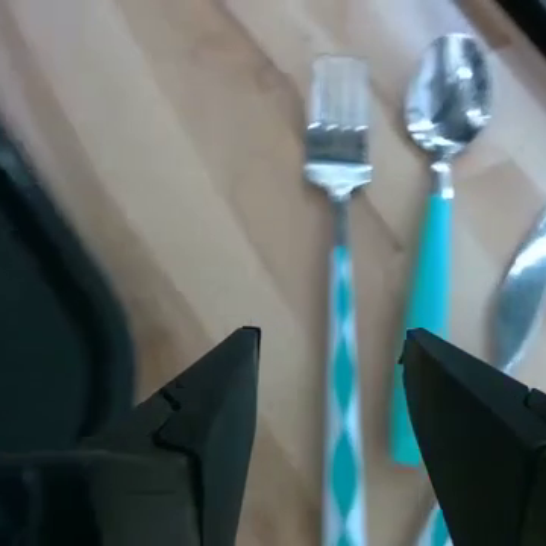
If the arm on the image's right takes whichever of the two is further right, which does it take, the knife near (533, 281) or the spoon near (442, 181)?
The knife.
A gripper sweeps horizontally across the image from the left edge to the right edge. Which does it pass first, the knife near (533, 281) or the fork near (340, 260)?
The fork.
Is a rightward move in the image the correct choice for getting from the spoon near (442, 181) to the fork near (340, 260)?
No.
If y increases upward from the bottom of the image, is the y of the spoon near (442, 181) minus the y of the knife near (533, 281) negative or positive?
Positive.
